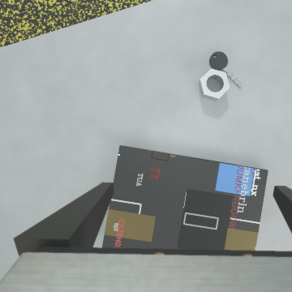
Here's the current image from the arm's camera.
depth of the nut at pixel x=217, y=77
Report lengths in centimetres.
Its depth is about 26.6 cm.
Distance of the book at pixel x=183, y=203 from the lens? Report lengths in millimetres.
Depth: 265 mm.
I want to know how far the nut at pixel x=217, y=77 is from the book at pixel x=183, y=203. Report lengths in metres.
Around 0.157 m, point to point.
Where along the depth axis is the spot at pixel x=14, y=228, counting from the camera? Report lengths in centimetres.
Looks like 30.3 cm.
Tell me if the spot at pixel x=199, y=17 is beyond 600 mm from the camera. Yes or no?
no
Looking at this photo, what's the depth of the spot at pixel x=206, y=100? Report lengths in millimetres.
Roughly 277 mm from the viewpoint.
